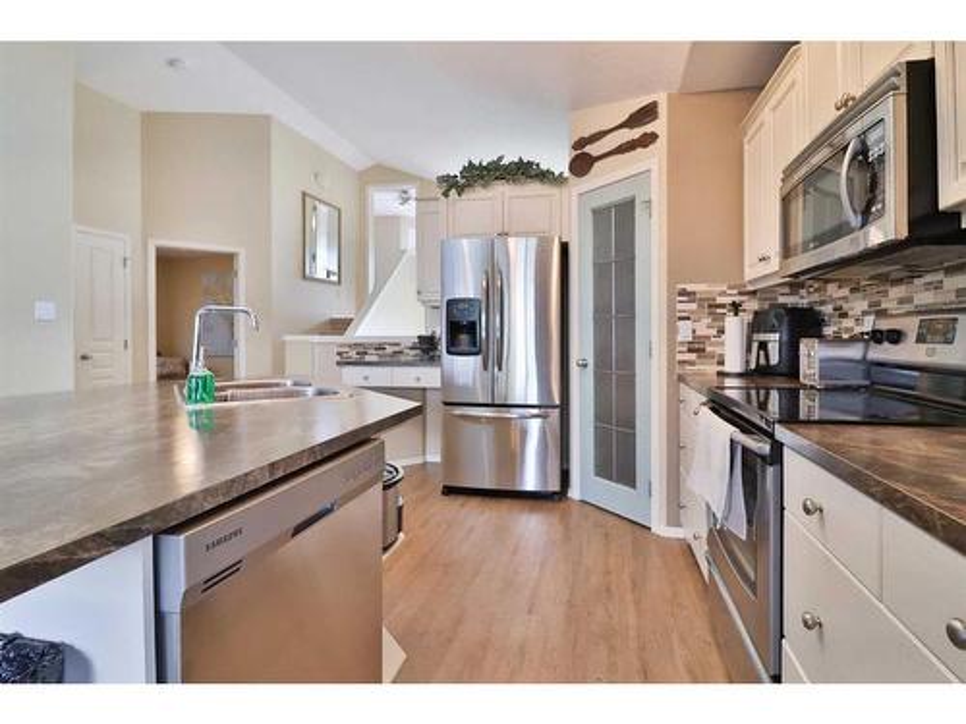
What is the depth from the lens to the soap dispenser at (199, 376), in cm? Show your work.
Opposite edges: (201, 346), (201, 405)
True size across the line of sight: about 16.8 cm
Size in pixels = 405 - 346 = 59 px
Focal length: about 600 px
Distance from the camera = focal length * true size / size in pixels = 600 * 16.8 / 59 = 170.8 cm
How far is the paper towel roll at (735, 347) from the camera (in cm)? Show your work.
Opposite edges: (735, 315), (735, 373)
True size across the line of sight: about 29.0 cm
Size in pixels = 373 - 315 = 58 px
Distance from the camera = focal length * true size / size in pixels = 600 * 29.0 / 58 = 300.0 cm
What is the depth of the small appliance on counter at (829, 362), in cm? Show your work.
Opposite edges: (798, 362), (868, 362)
True size across the line of sight: about 25.0 cm
Size in pixels = 868 - 798 = 70 px
Distance from the camera = focal length * true size / size in pixels = 600 * 25.0 / 70 = 214.3 cm
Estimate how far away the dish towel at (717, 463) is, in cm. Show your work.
Opposite edges: (702, 406), (721, 520)
True size across the line of sight: about 34.8 cm
Size in pixels = sqrt((721 - 702)^2 + (520 - 406)^2) = 116 px
Distance from the camera = focal length * true size / size in pixels = 600 * 34.8 / 116 = 180.0 cm
